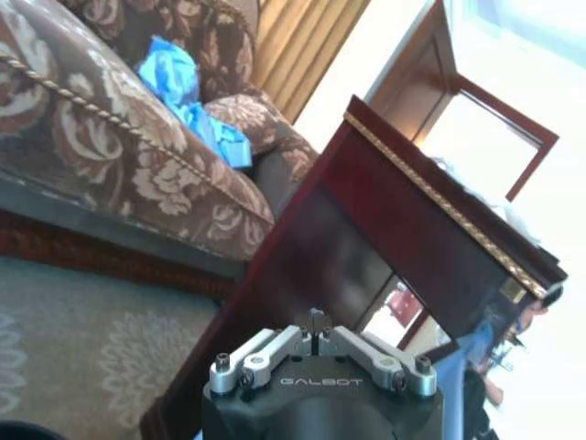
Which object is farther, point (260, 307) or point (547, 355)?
point (547, 355)

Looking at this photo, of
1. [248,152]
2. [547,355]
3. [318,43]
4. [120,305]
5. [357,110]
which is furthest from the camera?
[318,43]

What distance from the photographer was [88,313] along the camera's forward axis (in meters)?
0.85

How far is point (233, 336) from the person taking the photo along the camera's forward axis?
0.72 m

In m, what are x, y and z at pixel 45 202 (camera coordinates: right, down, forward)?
(-0.591, -0.035, 0.695)

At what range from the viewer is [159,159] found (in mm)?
763

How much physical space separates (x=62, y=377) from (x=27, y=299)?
0.19 m

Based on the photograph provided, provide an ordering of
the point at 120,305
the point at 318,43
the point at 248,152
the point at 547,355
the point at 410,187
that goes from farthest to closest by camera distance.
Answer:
1. the point at 318,43
2. the point at 547,355
3. the point at 248,152
4. the point at 120,305
5. the point at 410,187

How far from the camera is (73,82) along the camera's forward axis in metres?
0.59

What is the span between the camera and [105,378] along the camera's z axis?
0.77 metres

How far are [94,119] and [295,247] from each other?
0.48 meters

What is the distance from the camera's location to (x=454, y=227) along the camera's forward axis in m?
0.55

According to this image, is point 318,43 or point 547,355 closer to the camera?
point 547,355

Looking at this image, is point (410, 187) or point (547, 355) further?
point (547, 355)

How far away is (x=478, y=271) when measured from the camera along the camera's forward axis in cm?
51.7

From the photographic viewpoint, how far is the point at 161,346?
97.7 cm

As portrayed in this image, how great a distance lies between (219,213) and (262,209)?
0.801 ft

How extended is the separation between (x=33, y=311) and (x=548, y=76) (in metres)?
3.44

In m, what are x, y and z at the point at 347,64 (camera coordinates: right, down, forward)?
(0.454, -1.060, 2.671)

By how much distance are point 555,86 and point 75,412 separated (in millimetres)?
3374

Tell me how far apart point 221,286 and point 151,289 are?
277mm

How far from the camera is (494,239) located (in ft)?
1.68

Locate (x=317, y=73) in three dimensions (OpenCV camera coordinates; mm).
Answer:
(221, -1206, 3230)
